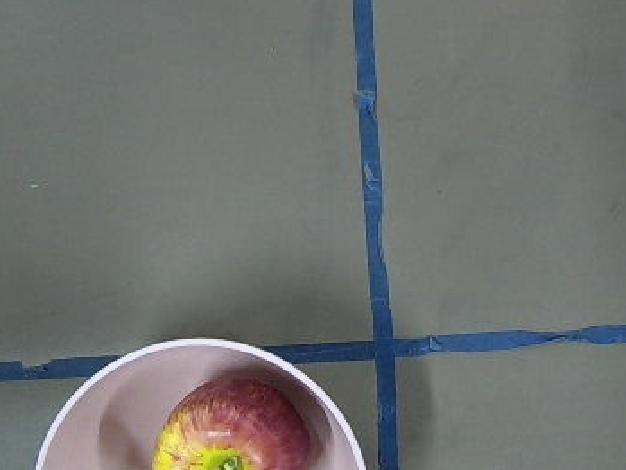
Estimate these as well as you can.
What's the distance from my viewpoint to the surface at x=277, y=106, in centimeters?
42.5cm
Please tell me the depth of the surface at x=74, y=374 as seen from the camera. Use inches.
17.1in
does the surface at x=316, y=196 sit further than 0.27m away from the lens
yes
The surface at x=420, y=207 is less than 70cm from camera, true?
yes
